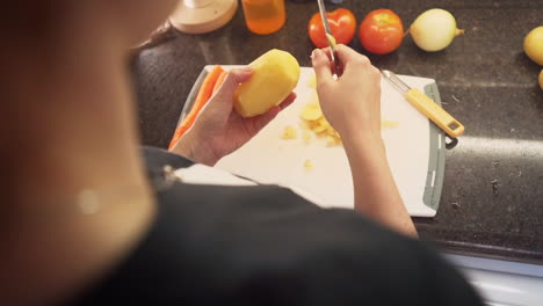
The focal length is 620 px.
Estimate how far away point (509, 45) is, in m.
0.990
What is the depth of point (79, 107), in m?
0.437
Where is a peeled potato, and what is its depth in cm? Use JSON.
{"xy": [267, 84], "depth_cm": 85.8}
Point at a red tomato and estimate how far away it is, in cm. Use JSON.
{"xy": [335, 26], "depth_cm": 100.2}
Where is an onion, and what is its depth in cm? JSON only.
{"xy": [434, 30], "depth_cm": 96.9}
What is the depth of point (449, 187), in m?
0.858
